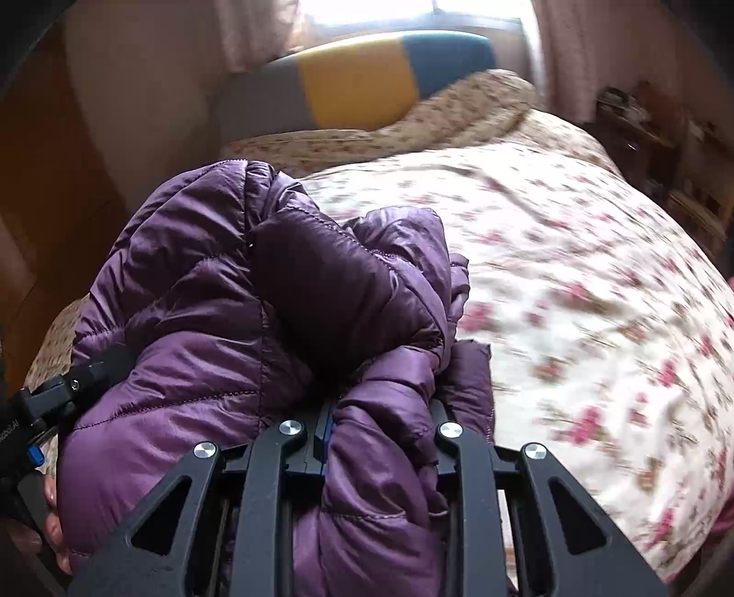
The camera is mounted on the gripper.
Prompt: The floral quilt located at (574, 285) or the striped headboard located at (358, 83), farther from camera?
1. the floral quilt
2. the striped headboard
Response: 2.

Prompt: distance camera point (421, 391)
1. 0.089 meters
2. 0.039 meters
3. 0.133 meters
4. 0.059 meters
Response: 1.

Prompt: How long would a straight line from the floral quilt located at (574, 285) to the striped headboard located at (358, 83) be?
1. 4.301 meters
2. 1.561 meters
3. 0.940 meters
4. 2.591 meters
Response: 3.

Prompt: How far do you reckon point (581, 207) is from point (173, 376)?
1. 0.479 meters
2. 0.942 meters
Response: 1.

